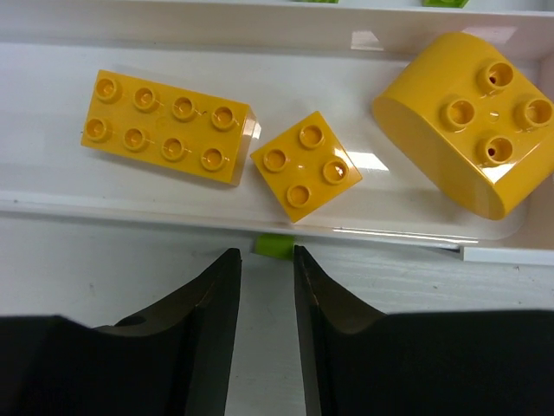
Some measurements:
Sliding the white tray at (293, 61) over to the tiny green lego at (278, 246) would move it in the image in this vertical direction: down.
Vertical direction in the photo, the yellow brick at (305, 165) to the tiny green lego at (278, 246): down.
